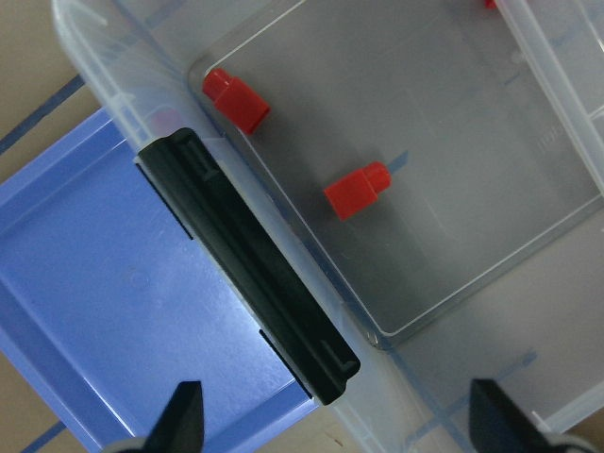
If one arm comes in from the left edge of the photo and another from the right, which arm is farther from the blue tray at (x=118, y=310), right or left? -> right
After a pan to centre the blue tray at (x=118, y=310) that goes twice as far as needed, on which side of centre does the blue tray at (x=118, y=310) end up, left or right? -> right
